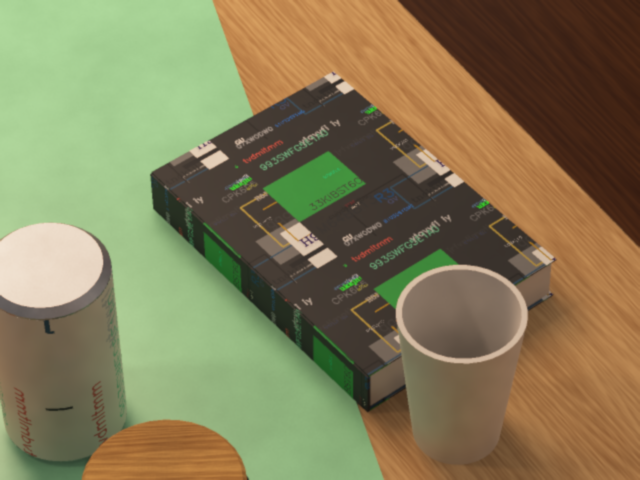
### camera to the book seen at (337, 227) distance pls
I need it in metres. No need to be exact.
1.4m

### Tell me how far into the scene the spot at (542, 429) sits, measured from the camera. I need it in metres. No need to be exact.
1.3m

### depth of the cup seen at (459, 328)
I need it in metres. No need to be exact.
1.3m

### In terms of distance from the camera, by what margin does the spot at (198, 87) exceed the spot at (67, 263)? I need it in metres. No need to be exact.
0.3m

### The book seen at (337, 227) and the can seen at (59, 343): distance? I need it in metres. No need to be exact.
0.2m

